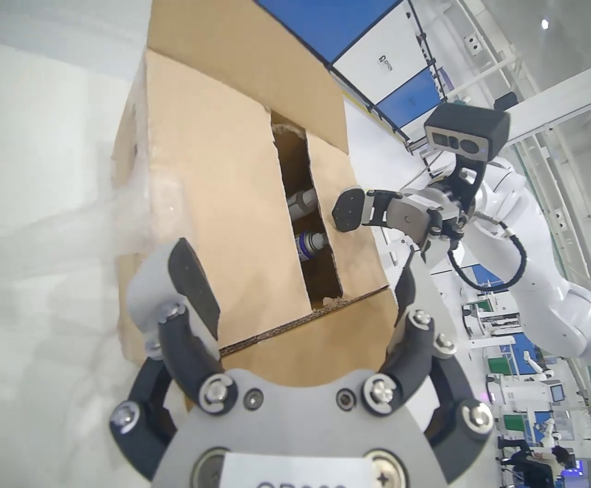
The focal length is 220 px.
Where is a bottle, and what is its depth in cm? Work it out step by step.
Pixel: (301, 202)
Endpoints: (297, 193), (307, 214)
Size in pixels = √((307 − 297)² + (214 − 193)²) = 23 px
True size ≈ 3.7 cm
Depth = focal length × true size / size in pixels = 220 × 3.7 / 23 = 35.4 cm
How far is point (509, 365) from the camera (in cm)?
433.1
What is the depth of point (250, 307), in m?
0.160
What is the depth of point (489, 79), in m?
4.424
